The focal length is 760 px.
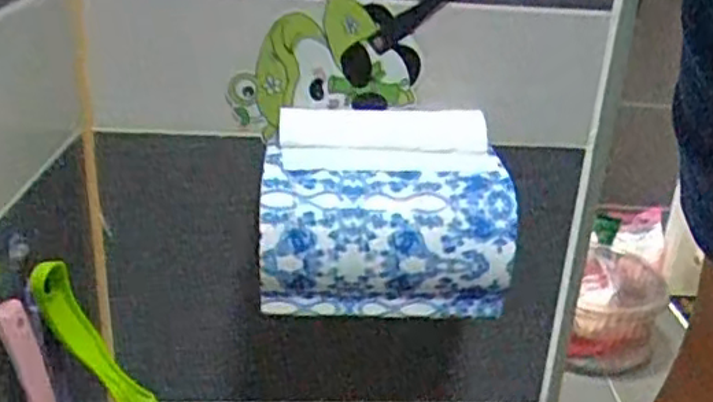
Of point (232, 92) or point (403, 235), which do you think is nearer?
point (403, 235)

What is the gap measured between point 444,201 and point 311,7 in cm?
20.6

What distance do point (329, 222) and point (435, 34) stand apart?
0.199 meters

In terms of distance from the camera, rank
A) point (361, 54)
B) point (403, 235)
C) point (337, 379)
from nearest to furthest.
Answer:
point (403, 235) → point (361, 54) → point (337, 379)

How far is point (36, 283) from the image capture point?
1.812ft

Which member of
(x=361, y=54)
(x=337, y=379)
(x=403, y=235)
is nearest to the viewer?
(x=403, y=235)

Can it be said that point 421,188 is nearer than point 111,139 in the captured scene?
Yes

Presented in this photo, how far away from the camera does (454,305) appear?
0.649 metres

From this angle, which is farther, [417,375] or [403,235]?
[417,375]

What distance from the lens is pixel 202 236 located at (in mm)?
786

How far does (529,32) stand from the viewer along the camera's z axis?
0.686m

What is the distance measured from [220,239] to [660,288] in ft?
5.163

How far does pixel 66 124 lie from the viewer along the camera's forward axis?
69.8 centimetres

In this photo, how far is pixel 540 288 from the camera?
0.802 metres

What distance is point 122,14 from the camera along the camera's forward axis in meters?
0.694

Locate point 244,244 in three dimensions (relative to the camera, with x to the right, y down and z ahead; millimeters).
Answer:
(-116, 46, 801)

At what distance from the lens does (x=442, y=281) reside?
2.069 ft

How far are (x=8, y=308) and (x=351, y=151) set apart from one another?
1.002ft

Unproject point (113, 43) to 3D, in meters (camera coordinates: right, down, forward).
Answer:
(-0.221, -0.143, 0.708)

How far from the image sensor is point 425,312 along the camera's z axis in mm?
651

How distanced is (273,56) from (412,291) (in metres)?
0.237

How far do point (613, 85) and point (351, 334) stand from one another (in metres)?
0.369

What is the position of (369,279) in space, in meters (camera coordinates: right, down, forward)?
(0.011, 0.064, 0.625)
